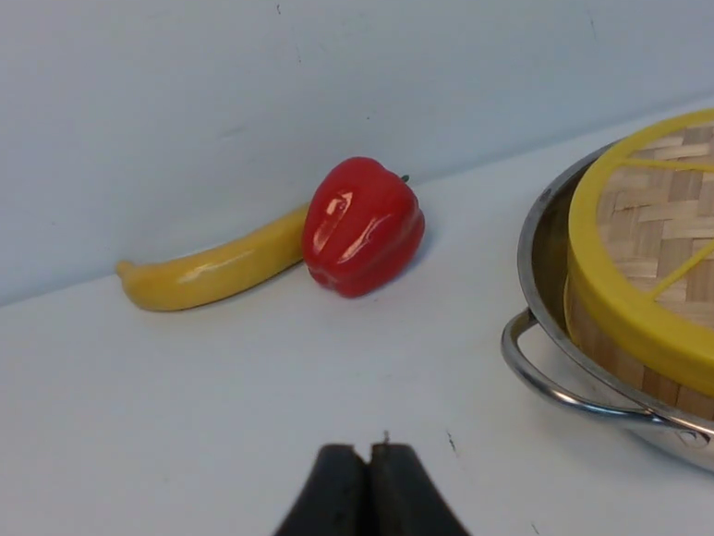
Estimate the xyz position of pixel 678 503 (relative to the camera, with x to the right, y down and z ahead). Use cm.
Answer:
(15.8, 11.6, 40.8)

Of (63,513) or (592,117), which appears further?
(592,117)

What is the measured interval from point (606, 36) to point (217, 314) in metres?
0.361

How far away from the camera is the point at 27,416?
1.741 ft

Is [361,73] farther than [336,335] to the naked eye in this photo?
Yes

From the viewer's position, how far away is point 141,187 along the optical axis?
1.971ft

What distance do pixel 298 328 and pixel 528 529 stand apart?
209 millimetres

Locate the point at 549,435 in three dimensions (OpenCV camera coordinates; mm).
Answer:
(105, 91, 452)

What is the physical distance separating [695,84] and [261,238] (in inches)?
15.17

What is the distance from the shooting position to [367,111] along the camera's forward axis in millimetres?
620

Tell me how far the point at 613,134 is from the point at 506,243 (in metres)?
0.160

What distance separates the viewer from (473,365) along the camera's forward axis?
0.501m

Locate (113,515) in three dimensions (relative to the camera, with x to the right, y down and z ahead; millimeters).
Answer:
(-135, 137, 459)

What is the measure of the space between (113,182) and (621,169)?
34.3cm

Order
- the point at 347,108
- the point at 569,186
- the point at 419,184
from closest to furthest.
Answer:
the point at 569,186
the point at 347,108
the point at 419,184

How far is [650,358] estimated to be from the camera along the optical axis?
388 mm

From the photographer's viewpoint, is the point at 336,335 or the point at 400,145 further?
the point at 400,145

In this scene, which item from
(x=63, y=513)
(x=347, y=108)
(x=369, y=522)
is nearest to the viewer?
(x=369, y=522)

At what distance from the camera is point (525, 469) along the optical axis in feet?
1.434

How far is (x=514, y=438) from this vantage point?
45.4 centimetres

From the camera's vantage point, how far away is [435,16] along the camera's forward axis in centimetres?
59.4

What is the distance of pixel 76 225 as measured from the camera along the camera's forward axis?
0.604m

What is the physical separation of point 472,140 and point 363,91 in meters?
0.105
